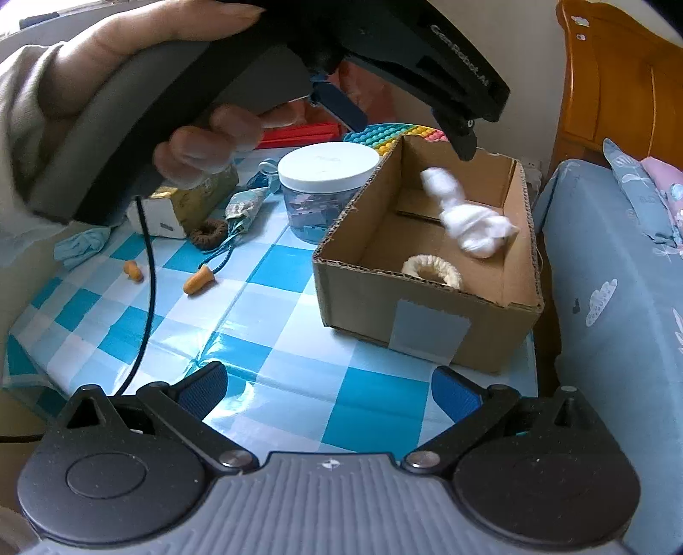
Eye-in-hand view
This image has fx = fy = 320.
If you measured from the camera, would point column 442, row 389 or point column 352, row 302 be closer? Answer in a sentence.
Answer: Of point column 352, row 302 and point column 442, row 389, the one nearer the lens is point column 442, row 389.
Need depth of point column 603, row 351 from the camera. Answer in a sentence.
Answer: The photo places point column 603, row 351 at a depth of 45.5 centimeters.
Please compute the straight-line distance between point column 442, row 389 and point column 352, row 302. Answer in a sentence.
Answer: Measured point to point, point column 442, row 389 and point column 352, row 302 are 8.7 centimeters apart.
What's the z-distance of point column 279, row 324 from the camera? Answer in a sentence.
Answer: The scene depth at point column 279, row 324 is 23.9 centimeters.
Report the depth value at point column 202, row 440. Answer in a sentence.
Answer: Point column 202, row 440 sits 6.2 centimeters from the camera.
distance from camera to point column 433, row 539? Answer in a sentence.
Answer: In this image, the depth of point column 433, row 539 is roughly 3.5 centimeters.
How much distance lies between point column 279, row 324 and point column 433, row 539, point to point? Answer in a sentence.
Answer: distance from point column 279, row 324 to point column 433, row 539 is roughly 21.1 centimeters
What's the depth to point column 95, row 331? Answer in a sentence.
Answer: The camera is separated from point column 95, row 331 by 24.7 centimeters.
